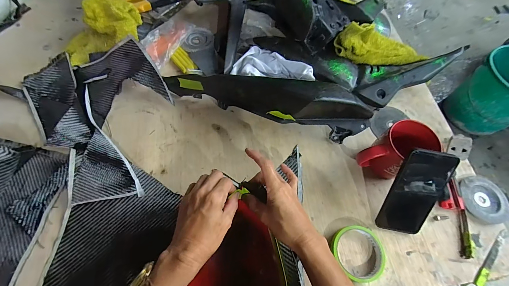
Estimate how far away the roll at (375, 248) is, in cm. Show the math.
Edges: (358, 225), (358, 282)
Real span parallel to the image plane ~ 10.1 cm
Apparent span = 282 - 225 = 57 px
Focal length ~ 230 px
Depth = focal length * real span / apparent span = 230 * 10.1 / 57 = 40.8 cm
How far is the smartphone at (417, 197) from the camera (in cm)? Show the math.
Edges: (437, 151), (393, 230)
Real span parallel to the image plane ~ 15.7 cm
Apparent span = sqrt((437 - 393)**2 + (230 - 151)**2) = 90 px
Depth = focal length * real span / apparent span = 230 * 15.7 / 90 = 40.1 cm
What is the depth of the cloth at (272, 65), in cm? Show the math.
Edges: (233, 65), (313, 71)
Real span parallel to the image plane ~ 19.2 cm
Apparent span = sqrt((313 - 233)**2 + (71 - 65)**2) = 80 px
Depth = focal length * real span / apparent span = 230 * 19.2 / 80 = 55.2 cm
